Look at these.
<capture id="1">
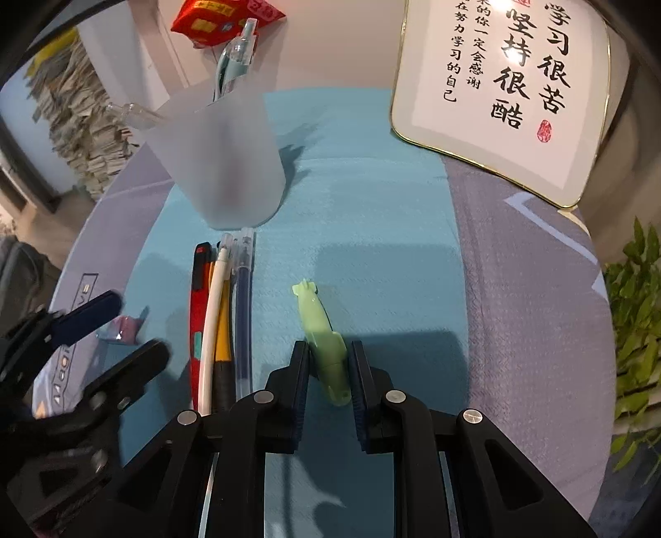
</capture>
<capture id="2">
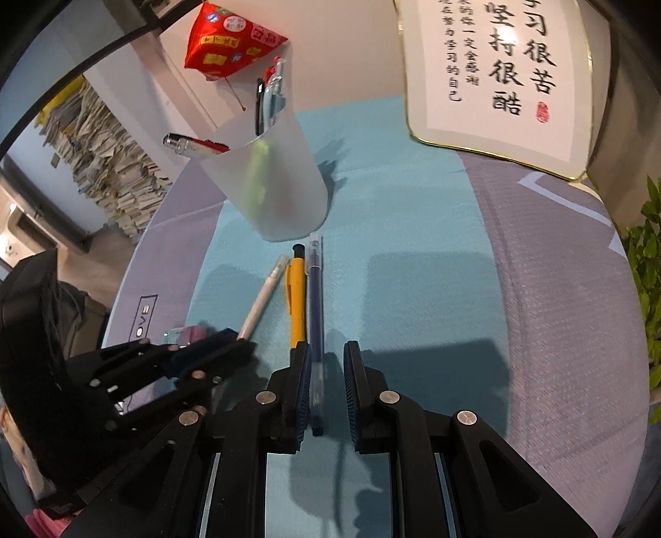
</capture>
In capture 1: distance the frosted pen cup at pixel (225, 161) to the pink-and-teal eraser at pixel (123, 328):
13.6 centimetres
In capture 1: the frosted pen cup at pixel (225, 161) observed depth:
11.9 centimetres
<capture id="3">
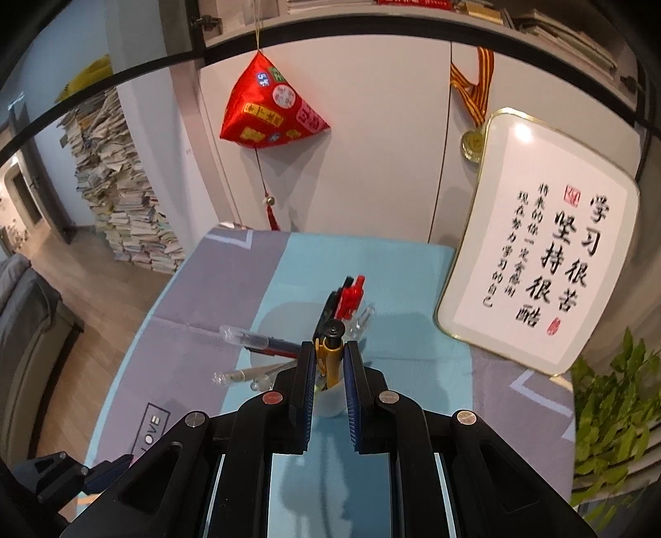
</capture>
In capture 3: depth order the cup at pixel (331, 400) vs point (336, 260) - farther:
point (336, 260)
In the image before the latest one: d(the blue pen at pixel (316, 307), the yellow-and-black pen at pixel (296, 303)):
1.4 centimetres
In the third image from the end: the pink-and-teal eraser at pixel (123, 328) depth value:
13.8 centimetres
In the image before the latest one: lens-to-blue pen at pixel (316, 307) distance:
16.8 centimetres
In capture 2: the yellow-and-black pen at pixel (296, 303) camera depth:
17.0 centimetres
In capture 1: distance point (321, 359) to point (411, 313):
5.4 centimetres
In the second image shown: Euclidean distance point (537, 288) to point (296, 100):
60.2 centimetres
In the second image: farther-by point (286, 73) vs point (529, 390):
31.7 centimetres
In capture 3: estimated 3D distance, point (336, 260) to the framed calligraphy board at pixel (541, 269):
25.8 centimetres
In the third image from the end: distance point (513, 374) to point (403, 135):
20.3 centimetres
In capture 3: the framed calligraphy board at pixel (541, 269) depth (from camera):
18.1 centimetres
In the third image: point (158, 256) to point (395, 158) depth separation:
58.2 centimetres
